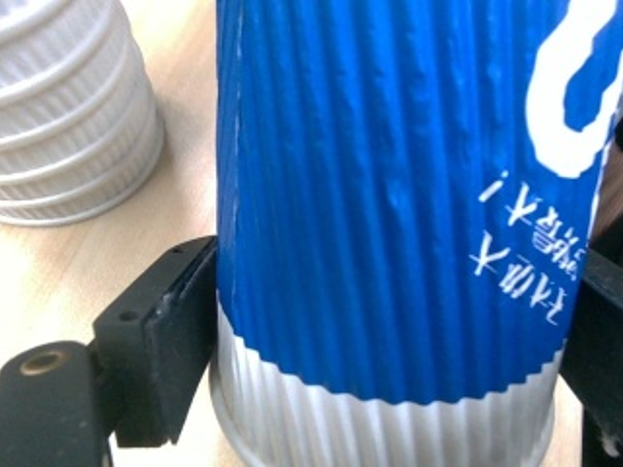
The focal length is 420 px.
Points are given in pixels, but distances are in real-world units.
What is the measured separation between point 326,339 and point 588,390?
0.050 metres

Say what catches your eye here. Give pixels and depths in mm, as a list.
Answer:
- blue-and-white ribbed paper cup [388, 224]: 49 mm

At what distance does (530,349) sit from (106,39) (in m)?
0.127

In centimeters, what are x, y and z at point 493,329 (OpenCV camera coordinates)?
(2.4, 1.3, 5.4)

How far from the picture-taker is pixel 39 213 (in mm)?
147

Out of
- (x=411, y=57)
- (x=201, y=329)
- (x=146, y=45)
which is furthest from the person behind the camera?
(x=146, y=45)

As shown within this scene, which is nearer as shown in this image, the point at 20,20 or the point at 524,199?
the point at 524,199

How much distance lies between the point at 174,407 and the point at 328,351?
31mm

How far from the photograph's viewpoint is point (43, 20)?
0.097 metres

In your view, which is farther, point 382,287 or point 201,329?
point 201,329

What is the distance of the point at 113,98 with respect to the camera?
0.130 meters

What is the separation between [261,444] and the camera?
67mm

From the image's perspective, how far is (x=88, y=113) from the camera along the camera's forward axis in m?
0.124

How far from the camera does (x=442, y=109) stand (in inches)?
1.74

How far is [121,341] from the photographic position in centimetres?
6.3

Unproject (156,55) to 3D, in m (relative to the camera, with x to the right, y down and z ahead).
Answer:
(-0.069, -0.080, 0.192)

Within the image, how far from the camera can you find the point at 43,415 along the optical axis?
0.053 m

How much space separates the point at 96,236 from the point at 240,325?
0.377 ft
